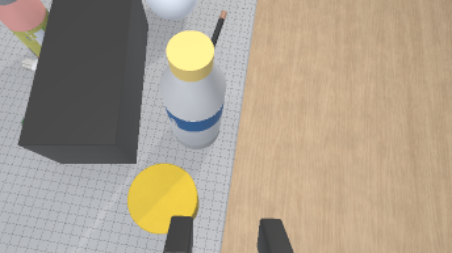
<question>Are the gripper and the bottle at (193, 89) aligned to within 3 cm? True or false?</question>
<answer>false</answer>
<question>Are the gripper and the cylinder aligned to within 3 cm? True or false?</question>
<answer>false</answer>
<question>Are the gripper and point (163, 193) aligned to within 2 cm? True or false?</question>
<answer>false</answer>
